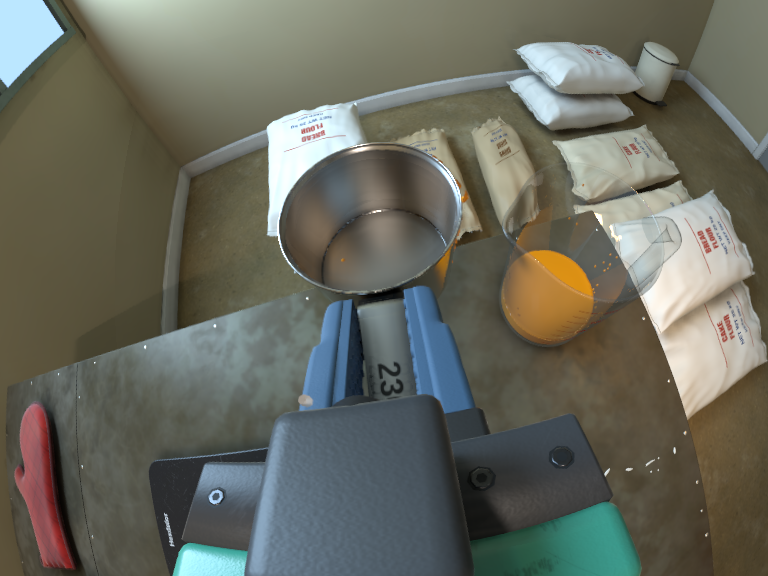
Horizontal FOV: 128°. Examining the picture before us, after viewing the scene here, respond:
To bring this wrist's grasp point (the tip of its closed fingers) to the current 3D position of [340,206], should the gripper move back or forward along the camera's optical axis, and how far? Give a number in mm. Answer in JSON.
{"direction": "forward", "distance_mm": 58}

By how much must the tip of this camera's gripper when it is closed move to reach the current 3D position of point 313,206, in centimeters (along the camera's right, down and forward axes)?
(-3.6, -5.1, 4.2)

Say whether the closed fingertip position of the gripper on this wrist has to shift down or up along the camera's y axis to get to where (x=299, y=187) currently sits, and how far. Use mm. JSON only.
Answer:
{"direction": "up", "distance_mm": 57}

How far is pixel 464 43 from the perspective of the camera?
1.417 m

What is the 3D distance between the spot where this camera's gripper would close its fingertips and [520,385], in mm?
239

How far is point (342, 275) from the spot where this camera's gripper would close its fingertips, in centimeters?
6.5

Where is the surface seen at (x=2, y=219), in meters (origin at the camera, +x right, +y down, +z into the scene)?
(-1.057, -0.190, 0.507)

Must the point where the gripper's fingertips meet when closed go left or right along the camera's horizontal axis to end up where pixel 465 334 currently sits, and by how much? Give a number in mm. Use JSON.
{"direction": "right", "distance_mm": 82}

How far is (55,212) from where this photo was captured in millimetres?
730

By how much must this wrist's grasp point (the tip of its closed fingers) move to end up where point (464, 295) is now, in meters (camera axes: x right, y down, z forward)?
(0.085, -0.002, 0.226)

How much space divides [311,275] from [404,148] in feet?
0.249

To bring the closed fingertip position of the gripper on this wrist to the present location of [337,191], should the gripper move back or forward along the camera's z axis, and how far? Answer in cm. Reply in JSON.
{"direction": "forward", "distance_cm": 4.9}

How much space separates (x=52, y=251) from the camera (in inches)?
27.82

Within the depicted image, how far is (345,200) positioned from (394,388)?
0.113 metres

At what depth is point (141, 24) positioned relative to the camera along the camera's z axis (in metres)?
0.887

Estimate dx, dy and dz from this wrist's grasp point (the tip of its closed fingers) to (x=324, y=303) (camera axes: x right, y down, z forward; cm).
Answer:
(-6.5, 0.8, 24.6)

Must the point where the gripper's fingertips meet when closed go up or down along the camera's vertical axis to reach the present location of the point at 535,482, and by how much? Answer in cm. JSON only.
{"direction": "down", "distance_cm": 2.2}

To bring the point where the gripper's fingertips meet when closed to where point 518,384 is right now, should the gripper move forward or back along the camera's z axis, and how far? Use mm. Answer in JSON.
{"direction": "forward", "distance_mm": 180}

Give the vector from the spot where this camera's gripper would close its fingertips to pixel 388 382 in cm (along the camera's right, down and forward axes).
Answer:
(0.2, 2.2, -1.7)

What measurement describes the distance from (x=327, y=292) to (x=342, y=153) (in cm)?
7.1
